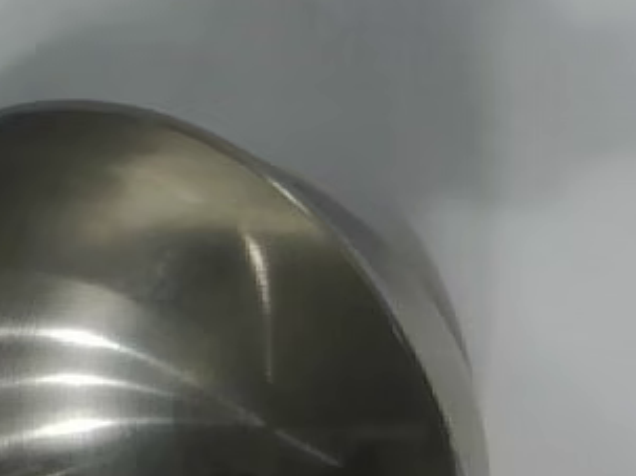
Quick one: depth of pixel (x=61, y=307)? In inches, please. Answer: 12.1 in.
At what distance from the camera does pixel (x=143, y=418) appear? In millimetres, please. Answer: The camera is 320 mm from pixel (x=143, y=418).
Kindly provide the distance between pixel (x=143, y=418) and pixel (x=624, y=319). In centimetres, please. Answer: About 14.2 cm apart.
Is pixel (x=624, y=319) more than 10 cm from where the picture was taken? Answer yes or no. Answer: Yes
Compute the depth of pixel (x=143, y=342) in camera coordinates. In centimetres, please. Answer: Maybe 31.9 cm.
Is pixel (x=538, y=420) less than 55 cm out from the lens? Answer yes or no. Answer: Yes
